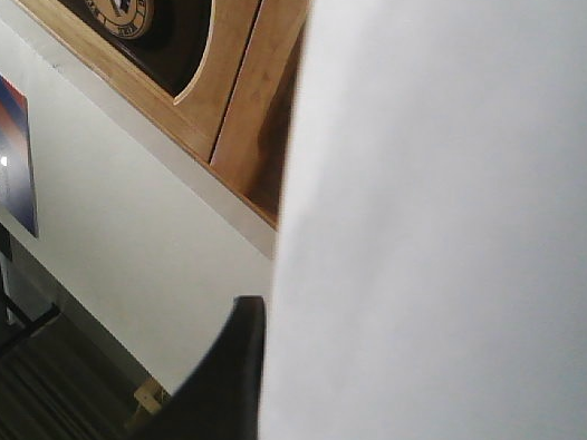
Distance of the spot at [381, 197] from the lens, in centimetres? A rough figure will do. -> 7 centimetres
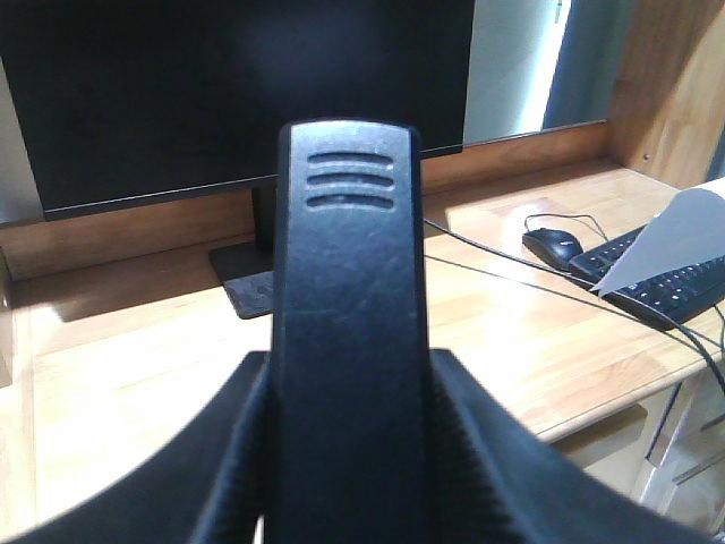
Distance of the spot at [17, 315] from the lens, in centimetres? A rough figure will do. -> 69 centimetres
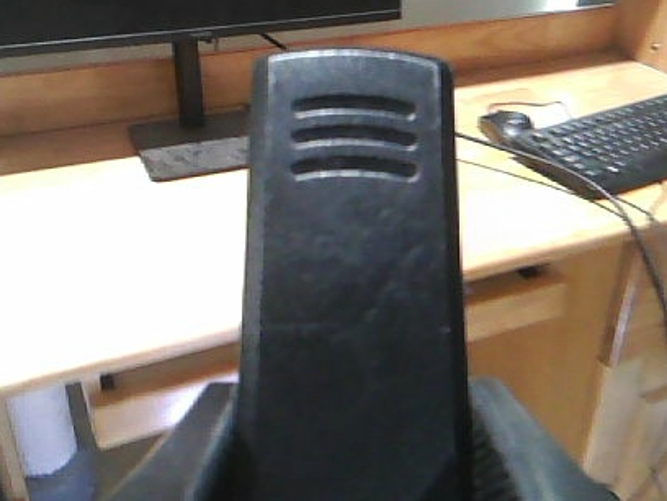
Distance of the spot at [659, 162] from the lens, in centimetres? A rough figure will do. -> 97 centimetres
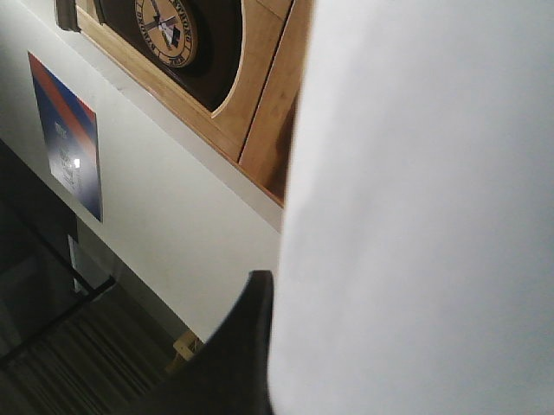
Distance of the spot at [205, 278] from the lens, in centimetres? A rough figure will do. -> 133 centimetres
